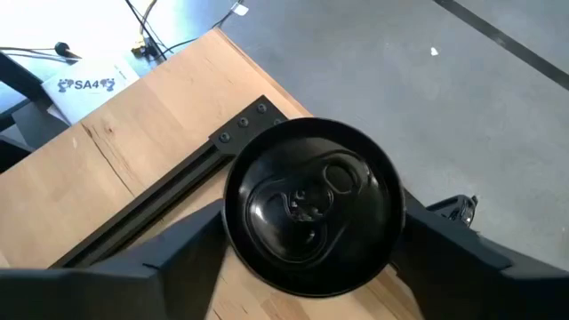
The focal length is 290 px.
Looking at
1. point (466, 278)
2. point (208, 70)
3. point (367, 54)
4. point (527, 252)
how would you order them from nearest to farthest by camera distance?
1. point (466, 278)
2. point (208, 70)
3. point (527, 252)
4. point (367, 54)

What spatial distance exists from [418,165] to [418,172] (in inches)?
1.06

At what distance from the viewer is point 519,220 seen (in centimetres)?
107.1

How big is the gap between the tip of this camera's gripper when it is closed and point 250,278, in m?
0.140

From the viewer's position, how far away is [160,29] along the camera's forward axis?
145.3 centimetres

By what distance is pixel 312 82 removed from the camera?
1321 mm

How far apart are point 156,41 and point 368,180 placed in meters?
1.578

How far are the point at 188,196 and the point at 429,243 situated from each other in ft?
0.660

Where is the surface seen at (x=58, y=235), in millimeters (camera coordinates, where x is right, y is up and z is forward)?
(-187, -60, 234)

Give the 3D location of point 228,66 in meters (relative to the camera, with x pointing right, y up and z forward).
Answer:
(-0.059, 0.098, 0.292)

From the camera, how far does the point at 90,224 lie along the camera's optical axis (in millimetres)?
236

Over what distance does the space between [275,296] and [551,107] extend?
5.185 feet

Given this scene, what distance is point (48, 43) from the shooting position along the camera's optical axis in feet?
4.407

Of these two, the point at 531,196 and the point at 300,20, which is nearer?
the point at 531,196

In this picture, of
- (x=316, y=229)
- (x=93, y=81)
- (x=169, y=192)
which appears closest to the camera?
(x=316, y=229)

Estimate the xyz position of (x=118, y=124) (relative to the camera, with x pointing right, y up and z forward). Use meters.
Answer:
(-0.160, 0.037, 0.273)

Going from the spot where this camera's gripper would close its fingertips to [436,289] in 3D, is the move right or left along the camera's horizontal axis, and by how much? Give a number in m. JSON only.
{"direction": "right", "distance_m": 0.031}

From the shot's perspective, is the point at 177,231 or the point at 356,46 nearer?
the point at 177,231

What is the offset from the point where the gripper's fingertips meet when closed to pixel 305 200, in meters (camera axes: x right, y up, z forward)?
(-0.004, 0.007, -0.020)

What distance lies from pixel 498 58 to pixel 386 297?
1565 millimetres

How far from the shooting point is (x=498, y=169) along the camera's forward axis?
1.145 m

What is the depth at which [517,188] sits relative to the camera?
43.88 inches

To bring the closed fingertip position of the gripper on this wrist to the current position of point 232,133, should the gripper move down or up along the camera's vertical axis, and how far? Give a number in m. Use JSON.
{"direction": "up", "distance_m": 0.043}

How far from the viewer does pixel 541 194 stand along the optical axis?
110.4 centimetres

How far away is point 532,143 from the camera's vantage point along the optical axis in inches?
46.41

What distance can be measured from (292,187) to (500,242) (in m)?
1.270
